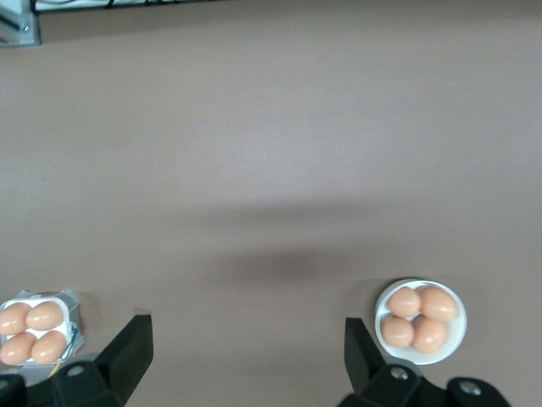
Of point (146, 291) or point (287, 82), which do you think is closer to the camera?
point (287, 82)

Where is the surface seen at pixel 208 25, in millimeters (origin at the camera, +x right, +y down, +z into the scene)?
(-93, -259, 469)

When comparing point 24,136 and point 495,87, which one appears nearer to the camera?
point 495,87

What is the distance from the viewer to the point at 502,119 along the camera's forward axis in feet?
1.519

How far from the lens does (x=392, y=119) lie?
46.9 cm

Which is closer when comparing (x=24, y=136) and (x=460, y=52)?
(x=460, y=52)

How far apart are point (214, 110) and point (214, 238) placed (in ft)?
0.619

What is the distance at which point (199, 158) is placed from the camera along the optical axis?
48.4cm

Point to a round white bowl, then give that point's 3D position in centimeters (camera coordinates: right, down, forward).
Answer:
(422, 321), at (21.0, 16.5, 45.8)

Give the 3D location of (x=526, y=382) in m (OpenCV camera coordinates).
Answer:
(0.383, 0.269, 0.493)

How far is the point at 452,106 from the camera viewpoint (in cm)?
46.4

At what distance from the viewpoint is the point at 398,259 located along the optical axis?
0.485m

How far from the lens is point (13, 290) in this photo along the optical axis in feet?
1.679

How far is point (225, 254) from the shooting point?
49.4 centimetres

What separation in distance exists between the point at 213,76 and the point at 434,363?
0.541 m

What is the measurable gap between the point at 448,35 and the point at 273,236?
1.242 feet

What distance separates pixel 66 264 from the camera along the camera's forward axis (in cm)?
50.5

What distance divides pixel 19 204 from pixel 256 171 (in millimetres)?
369
